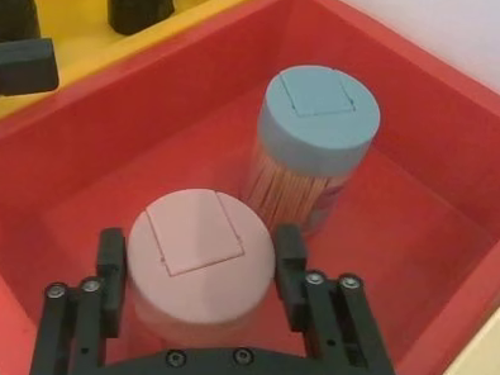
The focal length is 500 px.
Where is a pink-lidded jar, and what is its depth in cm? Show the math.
Position in the image: (195, 294)
Edges: (128, 259), (274, 259)
Apparent size = 274 - 128 = 146 px
True size ≈ 4.3 cm
Depth = focal length * true size / apparent size = 500 * 4.3 / 146 = 14.7 cm
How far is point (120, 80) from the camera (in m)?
0.229
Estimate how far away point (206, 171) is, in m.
0.277
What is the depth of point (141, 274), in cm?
14.2
